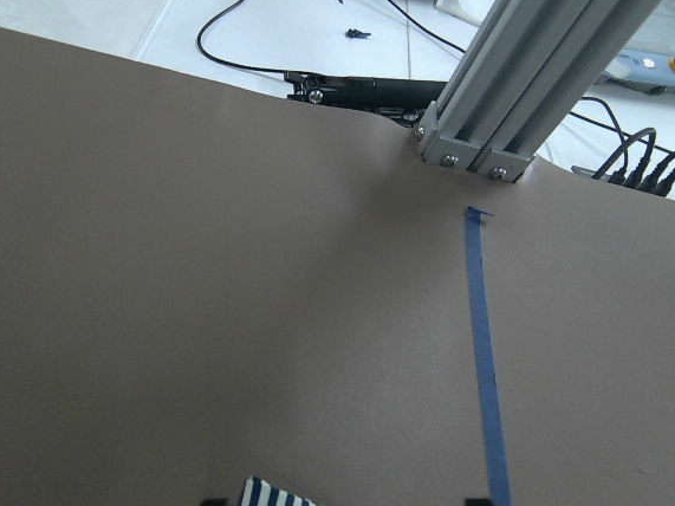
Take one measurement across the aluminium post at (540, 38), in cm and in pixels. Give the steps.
Actual size ≈ 6.6 cm
Edge pixels: (494, 1), (593, 81)
Apparent size = √((593 − 494)² + (81 − 1)²) = 127 px
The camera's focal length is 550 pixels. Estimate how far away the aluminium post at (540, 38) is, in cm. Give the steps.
Distance = focal length × actual size ÷ apparent size = 550 × 6.6 ÷ 127 = 28.6 cm
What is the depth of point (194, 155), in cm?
30.8
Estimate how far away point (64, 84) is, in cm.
31.5
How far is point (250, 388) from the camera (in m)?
0.239
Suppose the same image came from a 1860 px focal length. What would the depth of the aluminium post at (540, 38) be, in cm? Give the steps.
Distance = focal length × actual size ÷ apparent size = 1860 × 6.6 ÷ 127 = 96.7 cm
